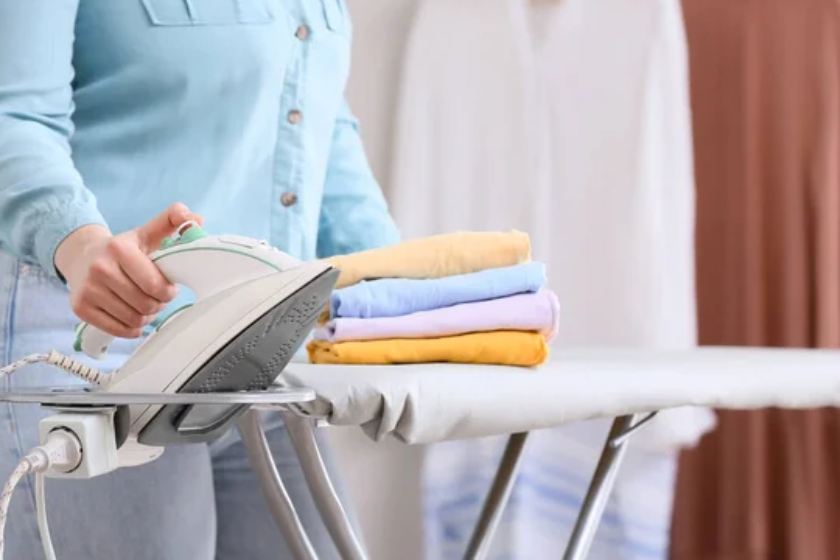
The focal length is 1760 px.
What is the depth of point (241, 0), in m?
1.865
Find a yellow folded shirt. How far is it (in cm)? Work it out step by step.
Pixel: (436, 350)
Edge pixels: (308, 353), (548, 350)
Size in pixels = √((548 - 308)² + (353 - 350)²) = 240 px
Real size ≈ 24.2 cm
Depth = focal length · real size / size in pixels = 1760 · 24.2 / 240 = 177.5 cm
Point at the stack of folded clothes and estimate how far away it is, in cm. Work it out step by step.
Pixel: (439, 304)
Edge pixels: (321, 319), (554, 294)
Size in pixels = √((554 - 321)² + (319 - 294)²) = 234 px
Real size ≈ 23.9 cm
Depth = focal length · real size / size in pixels = 1760 · 23.9 / 234 = 179.8 cm
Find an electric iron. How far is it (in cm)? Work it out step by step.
Pixel: (212, 336)
Edge pixels: (119, 464), (287, 255)
Size in pixels = √((287 - 119)² + (464 - 255)²) = 268 px
Real size ≈ 22.3 cm
Depth = focal length · real size / size in pixels = 1760 · 22.3 / 268 = 146.4 cm
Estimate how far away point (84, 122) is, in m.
1.841
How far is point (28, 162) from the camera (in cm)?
166.1
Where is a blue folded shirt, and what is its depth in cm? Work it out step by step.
Pixel: (434, 291)
Edge pixels: (332, 305), (545, 276)
Size in pixels = √((545 - 332)² + (305 - 276)²) = 215 px
Real size ≈ 21.9 cm
Depth = focal length · real size / size in pixels = 1760 · 21.9 / 215 = 179.3 cm
